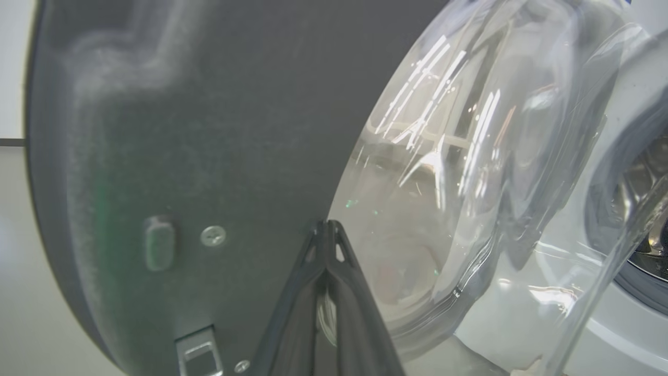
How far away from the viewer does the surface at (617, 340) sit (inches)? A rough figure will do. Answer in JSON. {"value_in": 13}
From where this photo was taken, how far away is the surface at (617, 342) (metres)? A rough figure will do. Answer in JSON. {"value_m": 0.34}
